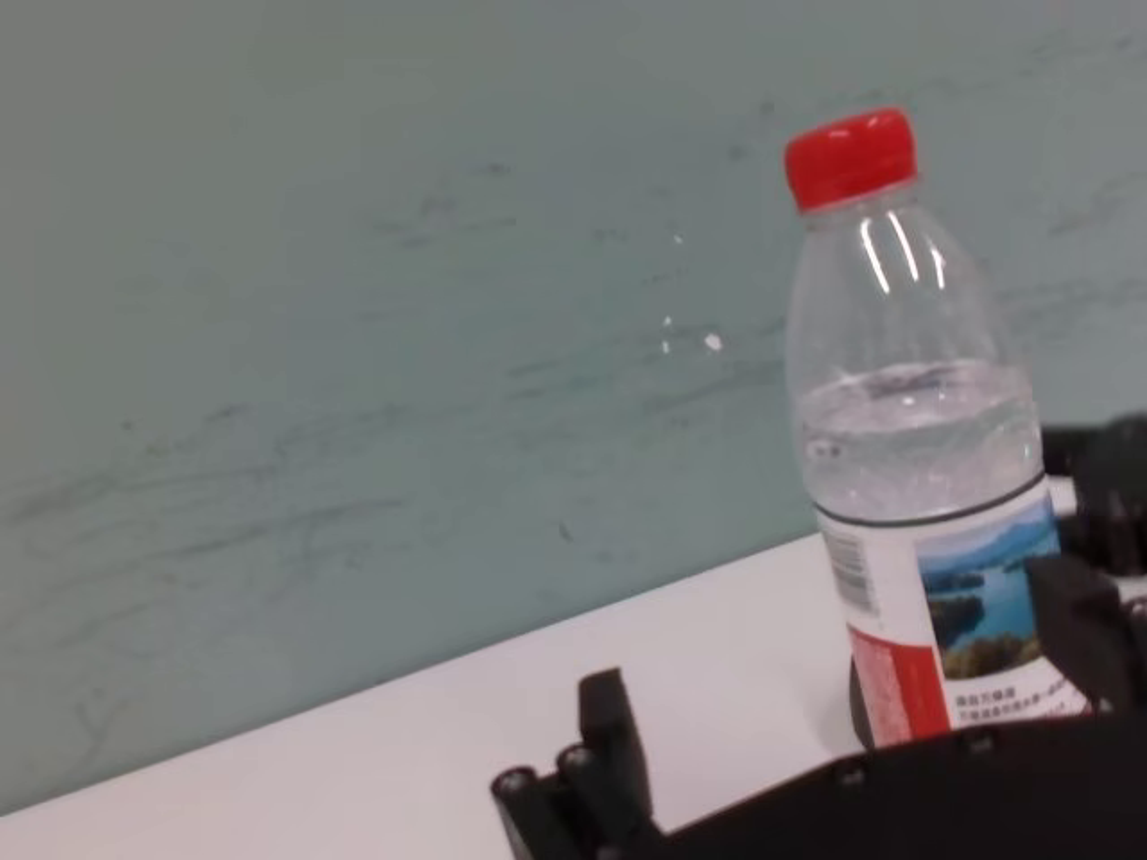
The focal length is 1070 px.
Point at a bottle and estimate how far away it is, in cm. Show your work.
Position in the image: (909, 389)
Edges: (797, 442), (1033, 402)
Span in the image = sqrt((1033 - 797)**2 + (442 - 402)**2) = 239 px
Real span ~ 6.2 cm
Distance = focal length * real span / span in the image = 1070 * 6.2 / 239 = 27.8 cm
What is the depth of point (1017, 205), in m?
0.60
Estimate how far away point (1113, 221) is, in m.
0.61
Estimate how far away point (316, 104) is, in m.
0.51
